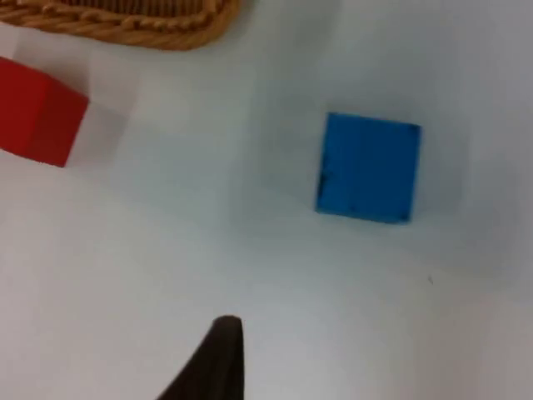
Can I get the width of the blue cube @ (368, 167)? 49 millimetres, roughly.
Depth reading at the red cube @ (37, 111)? Its depth is about 281 millimetres.
